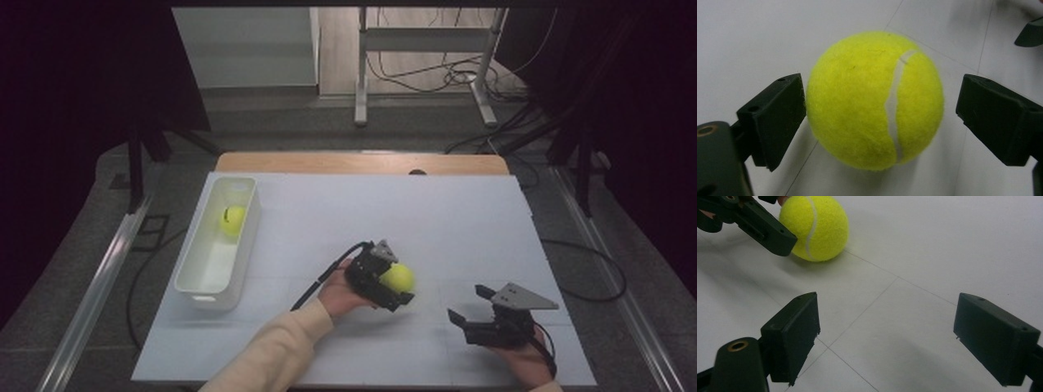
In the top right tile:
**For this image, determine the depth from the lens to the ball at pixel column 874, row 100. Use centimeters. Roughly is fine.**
6 cm.

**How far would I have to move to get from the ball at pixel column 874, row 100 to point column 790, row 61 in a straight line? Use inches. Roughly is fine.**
4 in.

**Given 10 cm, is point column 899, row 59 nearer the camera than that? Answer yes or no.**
Yes.

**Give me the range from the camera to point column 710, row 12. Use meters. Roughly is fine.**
0.13 m.

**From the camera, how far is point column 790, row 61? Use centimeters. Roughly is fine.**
13 cm.

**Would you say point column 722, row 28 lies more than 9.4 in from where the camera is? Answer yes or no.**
No.

